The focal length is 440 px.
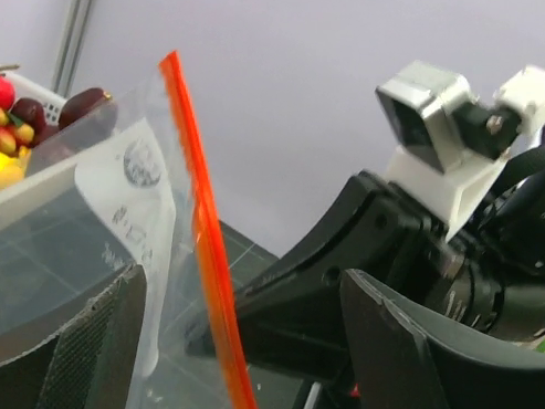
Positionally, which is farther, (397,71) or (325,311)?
(397,71)

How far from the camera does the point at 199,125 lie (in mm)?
833

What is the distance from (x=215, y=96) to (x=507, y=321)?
0.674 metres

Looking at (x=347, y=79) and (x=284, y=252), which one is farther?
(x=284, y=252)

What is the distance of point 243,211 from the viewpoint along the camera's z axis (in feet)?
2.801

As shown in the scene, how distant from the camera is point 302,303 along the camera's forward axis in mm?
202

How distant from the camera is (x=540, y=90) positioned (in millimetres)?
171

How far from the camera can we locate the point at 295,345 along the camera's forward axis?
21.2cm

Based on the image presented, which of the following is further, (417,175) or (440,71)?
(417,175)

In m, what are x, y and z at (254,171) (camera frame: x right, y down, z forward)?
(-0.034, -0.061, 0.825)

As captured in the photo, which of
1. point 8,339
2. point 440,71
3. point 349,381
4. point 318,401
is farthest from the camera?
point 318,401

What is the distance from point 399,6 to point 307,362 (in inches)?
24.79

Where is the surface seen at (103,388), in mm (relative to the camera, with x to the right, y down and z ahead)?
(-38, 42, 94)

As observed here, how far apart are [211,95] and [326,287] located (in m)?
0.670

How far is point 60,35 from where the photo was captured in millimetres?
847

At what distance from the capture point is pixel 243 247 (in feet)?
2.522

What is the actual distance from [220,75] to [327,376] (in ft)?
2.199

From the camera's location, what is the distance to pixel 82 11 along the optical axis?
0.833 m

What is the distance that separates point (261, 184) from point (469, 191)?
2.115 feet

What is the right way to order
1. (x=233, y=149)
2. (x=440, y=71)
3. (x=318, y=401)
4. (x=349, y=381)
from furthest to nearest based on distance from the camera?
1. (x=233, y=149)
2. (x=318, y=401)
3. (x=349, y=381)
4. (x=440, y=71)

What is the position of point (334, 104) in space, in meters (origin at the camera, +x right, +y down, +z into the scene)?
(0.104, -0.169, 0.751)

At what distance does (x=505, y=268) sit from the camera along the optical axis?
0.788ft

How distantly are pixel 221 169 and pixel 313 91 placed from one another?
0.228 meters
